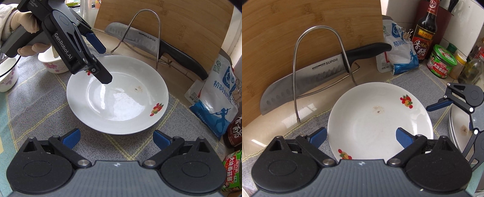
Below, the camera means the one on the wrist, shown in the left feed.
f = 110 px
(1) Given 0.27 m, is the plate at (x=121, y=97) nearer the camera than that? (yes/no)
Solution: Yes
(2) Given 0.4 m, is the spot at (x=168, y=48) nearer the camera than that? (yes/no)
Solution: Yes
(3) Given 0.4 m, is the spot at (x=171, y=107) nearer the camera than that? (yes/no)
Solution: Yes
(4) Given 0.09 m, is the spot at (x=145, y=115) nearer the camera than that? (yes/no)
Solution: No
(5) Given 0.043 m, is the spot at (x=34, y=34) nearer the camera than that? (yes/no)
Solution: No
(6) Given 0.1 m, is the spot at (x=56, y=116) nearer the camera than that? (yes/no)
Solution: No
